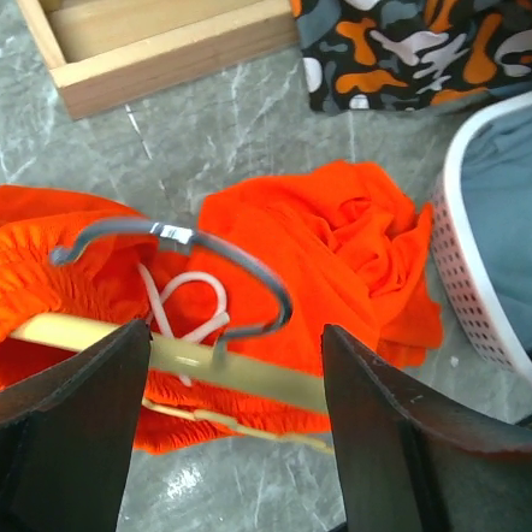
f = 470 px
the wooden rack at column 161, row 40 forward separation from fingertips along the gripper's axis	28.1 cm.
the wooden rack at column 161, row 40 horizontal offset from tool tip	Left by 6.8 cm.
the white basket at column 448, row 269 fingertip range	28.7 cm.
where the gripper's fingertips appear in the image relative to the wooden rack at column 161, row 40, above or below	Below.
